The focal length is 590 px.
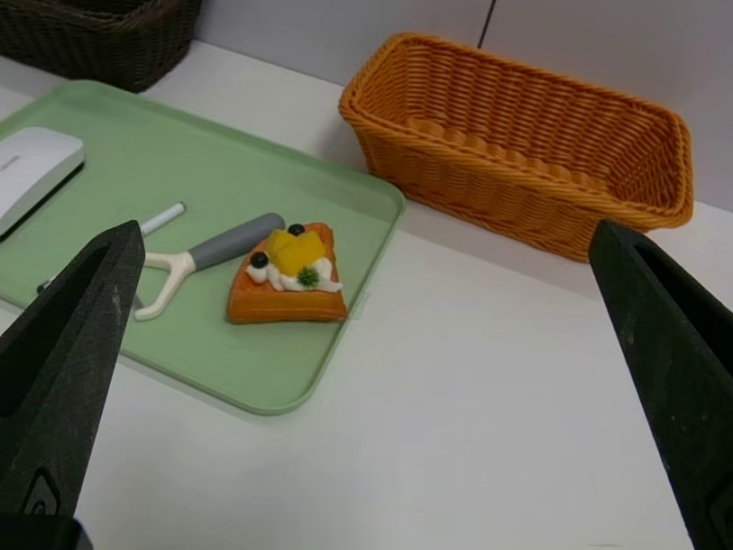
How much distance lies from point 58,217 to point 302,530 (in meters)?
0.314

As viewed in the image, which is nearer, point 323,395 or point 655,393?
point 655,393

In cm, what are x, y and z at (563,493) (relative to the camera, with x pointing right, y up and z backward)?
(12.2, -13.6, -37.9)

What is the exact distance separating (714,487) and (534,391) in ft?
1.173

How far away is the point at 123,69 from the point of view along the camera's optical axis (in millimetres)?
565

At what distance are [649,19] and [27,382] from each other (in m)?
0.597

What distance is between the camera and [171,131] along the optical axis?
560 millimetres

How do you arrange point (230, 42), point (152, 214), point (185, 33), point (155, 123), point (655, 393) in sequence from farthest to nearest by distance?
point (230, 42) > point (185, 33) > point (155, 123) > point (152, 214) > point (655, 393)

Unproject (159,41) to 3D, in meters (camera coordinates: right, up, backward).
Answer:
(-0.210, 0.237, -0.570)

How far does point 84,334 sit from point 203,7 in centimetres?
68.6

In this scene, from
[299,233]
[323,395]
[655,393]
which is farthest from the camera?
[299,233]

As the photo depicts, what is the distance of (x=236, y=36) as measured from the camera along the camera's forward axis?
0.684 meters

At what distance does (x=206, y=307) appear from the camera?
423mm

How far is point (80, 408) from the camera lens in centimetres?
8.4

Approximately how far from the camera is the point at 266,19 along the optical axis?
657mm

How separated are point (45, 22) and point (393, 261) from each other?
1.307 feet

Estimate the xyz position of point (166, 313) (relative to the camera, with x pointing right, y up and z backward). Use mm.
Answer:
(-145, -28, -413)

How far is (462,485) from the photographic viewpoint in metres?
0.371

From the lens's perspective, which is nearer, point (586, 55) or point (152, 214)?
point (152, 214)

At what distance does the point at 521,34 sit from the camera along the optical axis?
58.0cm

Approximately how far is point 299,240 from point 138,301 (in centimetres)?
12.6

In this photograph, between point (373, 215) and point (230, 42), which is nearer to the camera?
point (373, 215)

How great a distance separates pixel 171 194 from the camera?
1.639 ft
